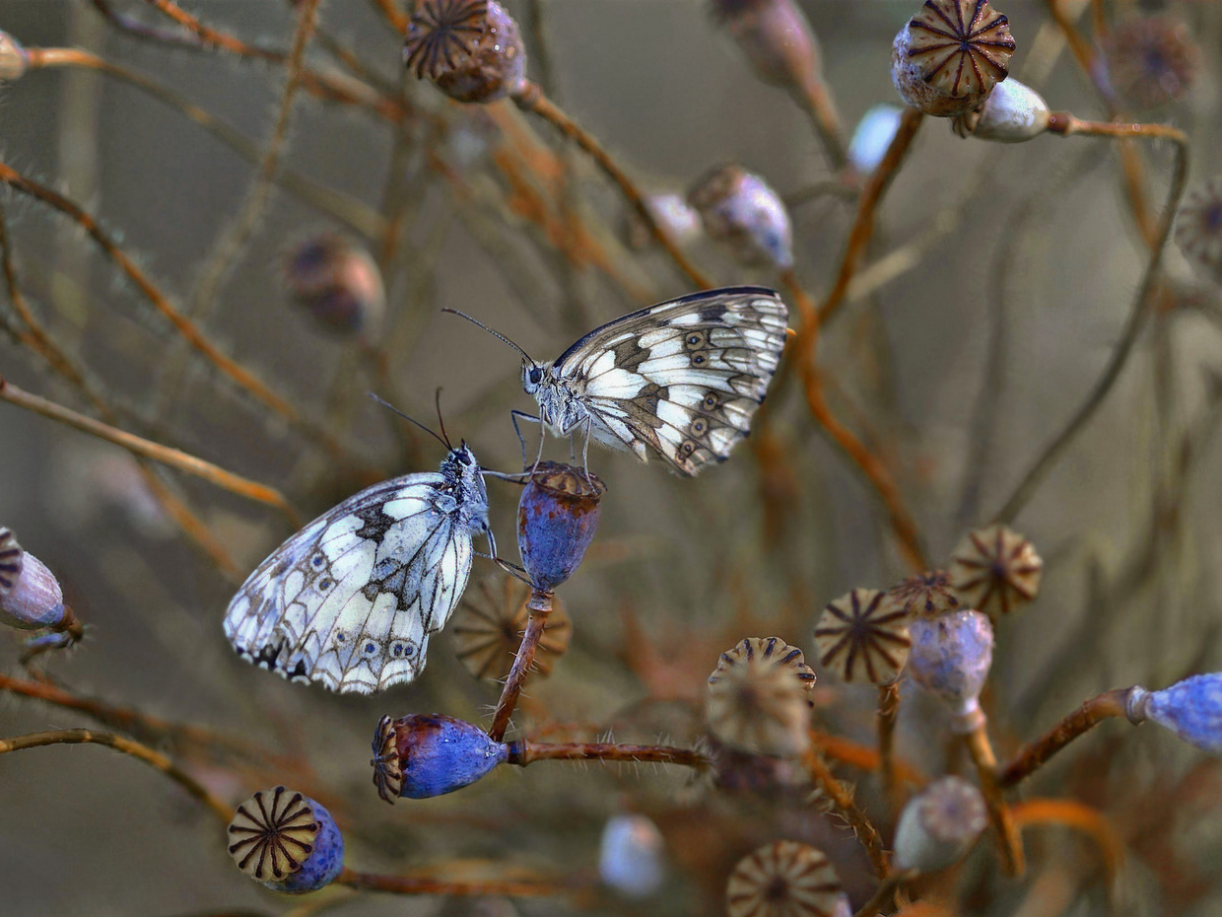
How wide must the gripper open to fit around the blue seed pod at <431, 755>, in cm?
0.8
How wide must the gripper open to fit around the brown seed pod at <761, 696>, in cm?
1.1
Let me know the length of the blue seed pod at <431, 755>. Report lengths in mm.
14
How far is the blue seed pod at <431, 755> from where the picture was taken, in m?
0.148
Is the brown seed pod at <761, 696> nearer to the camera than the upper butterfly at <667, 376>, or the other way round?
brown seed pod
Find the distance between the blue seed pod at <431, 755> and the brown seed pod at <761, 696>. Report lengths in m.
0.038
